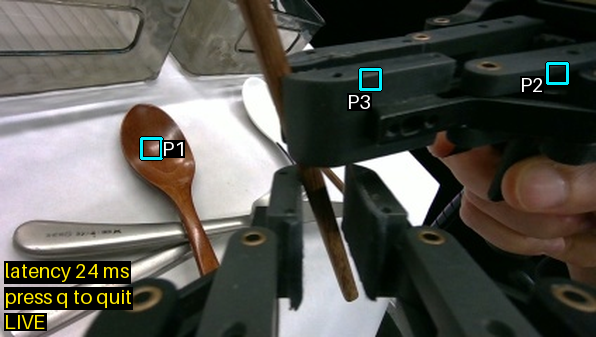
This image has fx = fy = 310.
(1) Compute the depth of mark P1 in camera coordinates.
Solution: 18.1 centimeters
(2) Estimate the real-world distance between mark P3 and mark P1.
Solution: 15.3 centimeters
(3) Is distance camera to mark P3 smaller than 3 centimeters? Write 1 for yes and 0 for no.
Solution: 0
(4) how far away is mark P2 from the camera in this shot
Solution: 7.4 centimeters
